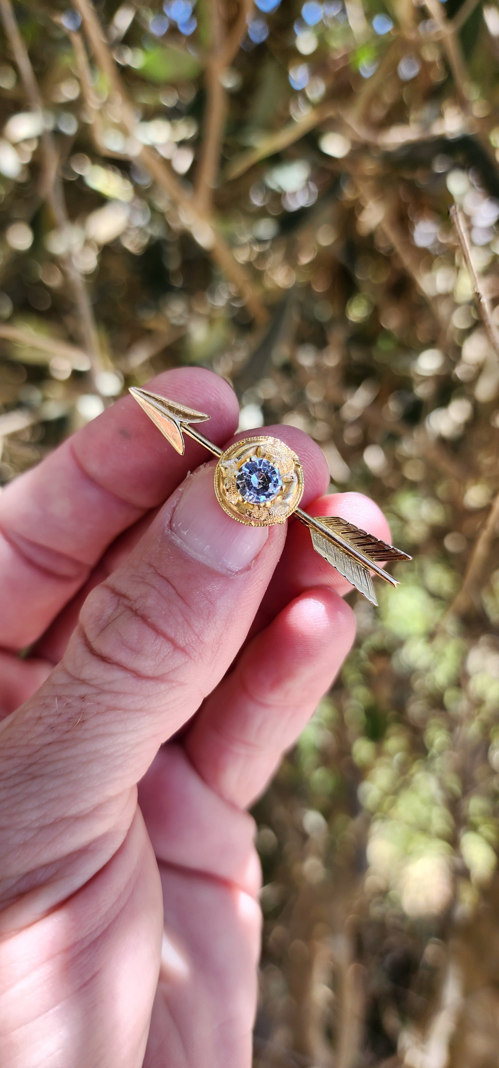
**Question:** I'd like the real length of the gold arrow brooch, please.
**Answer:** ~6 cm

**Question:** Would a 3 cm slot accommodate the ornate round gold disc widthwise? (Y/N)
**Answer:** Y

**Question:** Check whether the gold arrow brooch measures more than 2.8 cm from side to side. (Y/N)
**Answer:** N

